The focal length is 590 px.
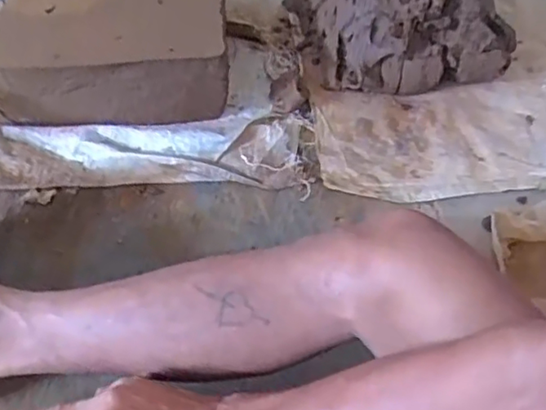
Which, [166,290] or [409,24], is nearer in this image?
[166,290]

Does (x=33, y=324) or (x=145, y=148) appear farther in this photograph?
(x=145, y=148)

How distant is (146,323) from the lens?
51.0 cm

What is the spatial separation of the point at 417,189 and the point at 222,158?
10.47 inches

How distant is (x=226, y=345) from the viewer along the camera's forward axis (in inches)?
19.94

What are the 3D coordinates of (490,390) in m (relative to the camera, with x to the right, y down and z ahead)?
(0.137, 0.116, 0.374)

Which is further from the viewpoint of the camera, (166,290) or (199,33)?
(199,33)

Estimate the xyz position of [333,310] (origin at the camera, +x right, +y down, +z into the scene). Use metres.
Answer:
(0.049, 0.086, 0.486)

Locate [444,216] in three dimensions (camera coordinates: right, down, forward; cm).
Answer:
(22.2, 1.5, 76.3)

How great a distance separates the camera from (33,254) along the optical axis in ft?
2.322

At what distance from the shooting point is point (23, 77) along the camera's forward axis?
2.477 ft

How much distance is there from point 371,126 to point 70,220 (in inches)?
17.13

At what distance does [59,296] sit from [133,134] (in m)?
0.315

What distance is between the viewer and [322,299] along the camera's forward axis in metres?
0.486

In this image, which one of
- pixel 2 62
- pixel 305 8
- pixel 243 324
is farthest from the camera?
pixel 305 8

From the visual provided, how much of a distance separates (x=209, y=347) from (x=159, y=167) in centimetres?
33.8

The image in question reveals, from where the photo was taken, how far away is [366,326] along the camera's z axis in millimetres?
480

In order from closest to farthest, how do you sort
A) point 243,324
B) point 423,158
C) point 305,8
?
point 243,324 < point 423,158 < point 305,8

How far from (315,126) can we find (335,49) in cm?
12.9

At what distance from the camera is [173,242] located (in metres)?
0.727

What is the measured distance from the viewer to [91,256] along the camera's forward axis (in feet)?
2.334

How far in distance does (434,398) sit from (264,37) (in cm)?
72.4

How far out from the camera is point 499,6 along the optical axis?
40.67 inches
